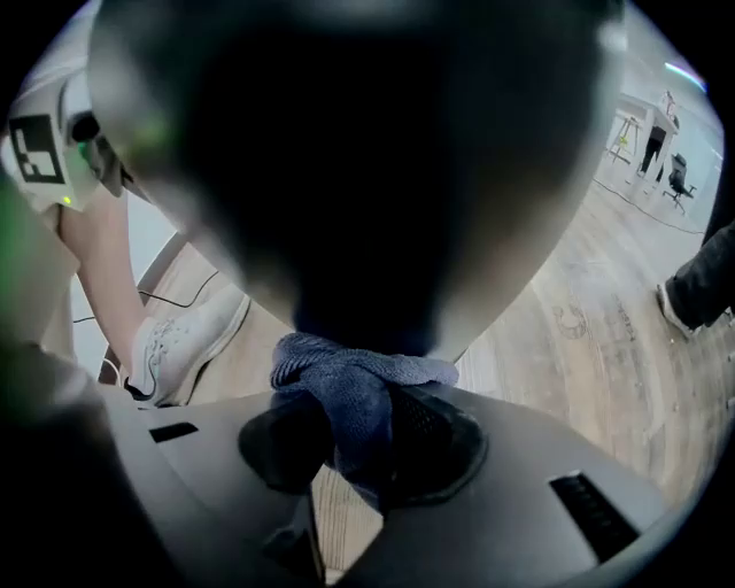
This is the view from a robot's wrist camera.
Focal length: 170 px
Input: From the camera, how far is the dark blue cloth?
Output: 72mm.
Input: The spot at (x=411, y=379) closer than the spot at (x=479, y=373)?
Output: Yes.
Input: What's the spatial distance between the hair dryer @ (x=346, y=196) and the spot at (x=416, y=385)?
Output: Not in the image.
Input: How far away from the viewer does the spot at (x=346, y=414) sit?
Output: 69mm.
